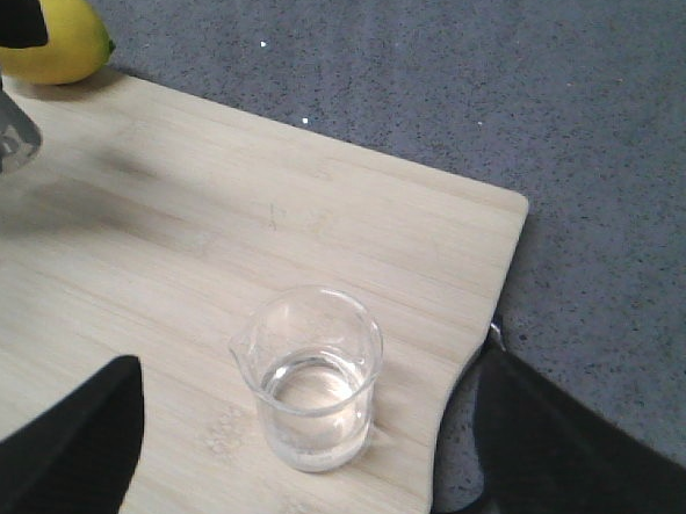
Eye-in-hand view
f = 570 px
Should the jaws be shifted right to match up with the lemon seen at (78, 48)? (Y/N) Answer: N
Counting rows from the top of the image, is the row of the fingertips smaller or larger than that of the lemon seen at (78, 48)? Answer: larger
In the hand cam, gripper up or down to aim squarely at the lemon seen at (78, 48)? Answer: up
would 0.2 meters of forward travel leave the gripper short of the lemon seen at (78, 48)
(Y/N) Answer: Y
